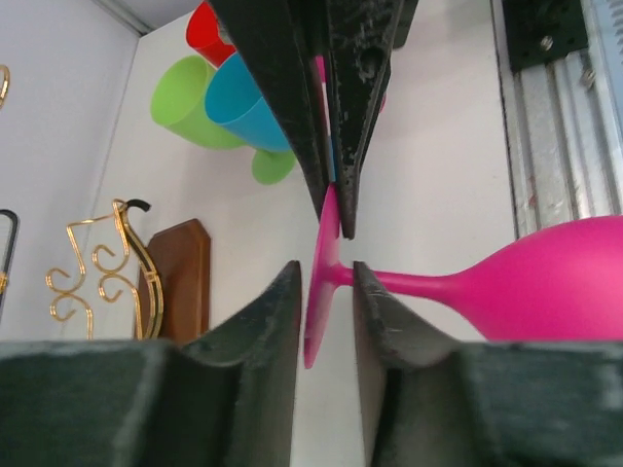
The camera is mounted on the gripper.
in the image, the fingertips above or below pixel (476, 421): above
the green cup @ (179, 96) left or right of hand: left
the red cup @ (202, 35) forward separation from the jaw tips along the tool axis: 361 millimeters
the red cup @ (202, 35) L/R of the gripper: left
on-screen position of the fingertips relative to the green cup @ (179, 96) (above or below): below
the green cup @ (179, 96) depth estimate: 441 millimeters
